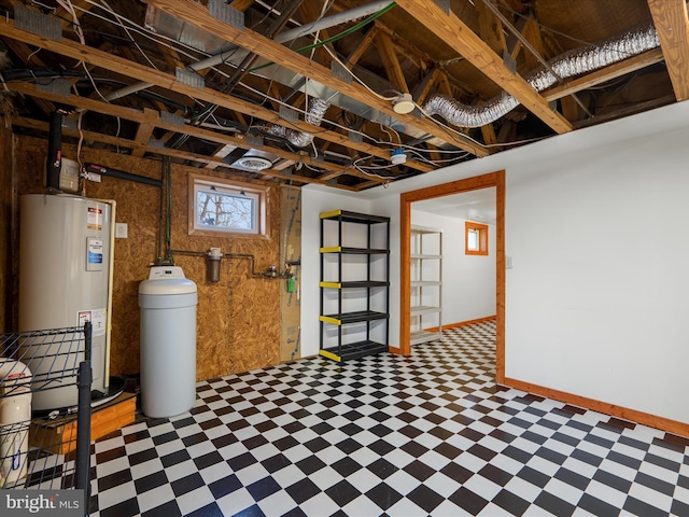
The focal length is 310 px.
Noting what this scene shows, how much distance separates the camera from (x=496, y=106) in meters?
2.14

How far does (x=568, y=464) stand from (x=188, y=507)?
241 cm

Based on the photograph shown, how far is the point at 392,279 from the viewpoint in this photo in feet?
15.8

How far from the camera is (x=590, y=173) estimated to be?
2.96 meters

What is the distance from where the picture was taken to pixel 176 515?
1.68m

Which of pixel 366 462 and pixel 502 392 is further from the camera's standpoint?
pixel 502 392

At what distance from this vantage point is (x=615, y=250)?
2.83 meters

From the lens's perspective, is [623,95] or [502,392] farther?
[502,392]

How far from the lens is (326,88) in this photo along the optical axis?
6.63ft

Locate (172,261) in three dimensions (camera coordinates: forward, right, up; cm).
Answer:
(329, -181, -3)

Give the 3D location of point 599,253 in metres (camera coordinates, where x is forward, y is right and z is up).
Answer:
(2.92, 2.38, 0.05)

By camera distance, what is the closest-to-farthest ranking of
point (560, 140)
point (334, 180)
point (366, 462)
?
point (366, 462) < point (560, 140) < point (334, 180)

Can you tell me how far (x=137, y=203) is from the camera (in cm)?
317

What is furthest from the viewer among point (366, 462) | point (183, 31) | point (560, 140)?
point (560, 140)

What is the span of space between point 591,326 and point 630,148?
5.39 ft

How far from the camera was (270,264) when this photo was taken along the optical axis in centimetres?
411

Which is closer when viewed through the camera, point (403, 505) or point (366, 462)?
point (403, 505)

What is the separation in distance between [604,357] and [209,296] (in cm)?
403

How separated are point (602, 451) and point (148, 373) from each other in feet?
11.8

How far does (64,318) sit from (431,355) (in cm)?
421

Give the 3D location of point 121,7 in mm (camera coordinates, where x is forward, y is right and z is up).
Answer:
(1790, -1281, 1441)

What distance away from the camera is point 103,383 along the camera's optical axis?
2.60 metres

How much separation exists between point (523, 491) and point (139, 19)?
3609 mm
